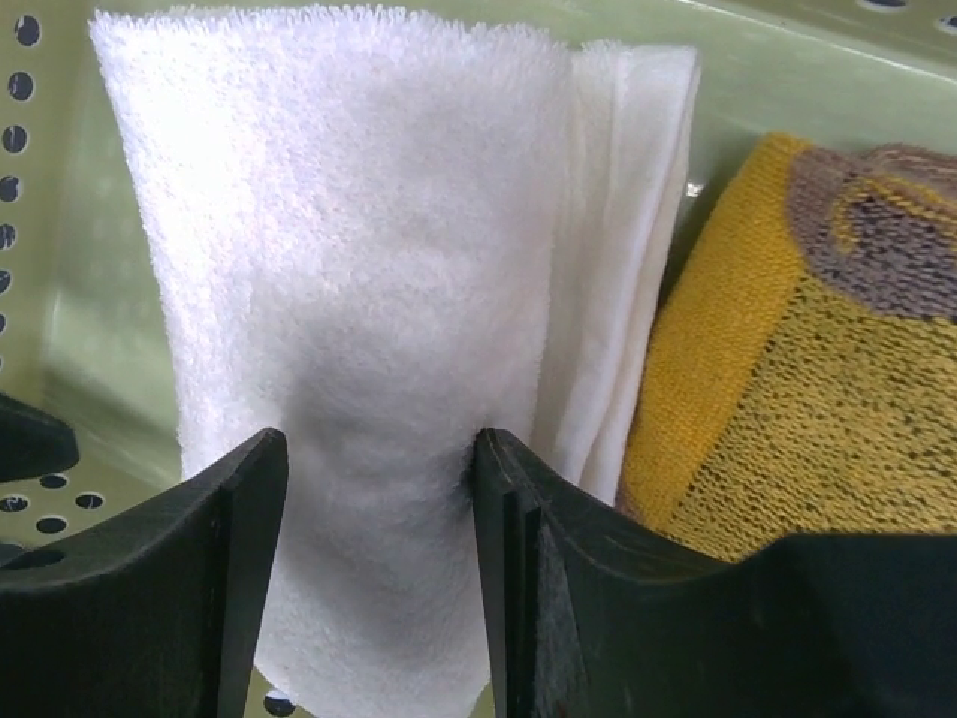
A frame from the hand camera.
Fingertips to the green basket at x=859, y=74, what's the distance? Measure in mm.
Estimated at 137 millimeters.
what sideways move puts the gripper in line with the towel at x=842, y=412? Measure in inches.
Looks like 3.3 inches right.
